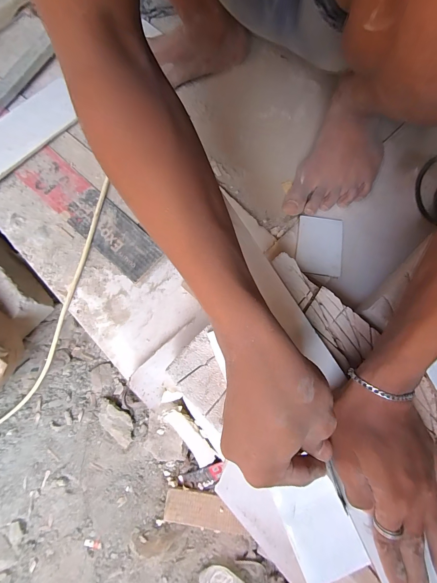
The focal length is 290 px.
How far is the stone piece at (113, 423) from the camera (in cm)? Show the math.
Opposite edges: (100, 405), (132, 439)
Actual size: about 7.9 cm
Apparent size = sqrt((132 - 100)^2 + (439 - 405)^2) = 47 px
Depth = focal length * actual size / apparent size = 290 * 7.9 / 47 = 48.7 cm
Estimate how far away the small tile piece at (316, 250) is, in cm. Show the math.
Opposite edges: (319, 217), (319, 275)
Actual size: about 8.4 cm
Apparent size = 275 - 217 = 58 px
Depth = focal length * actual size / apparent size = 290 * 8.4 / 58 = 42.0 cm
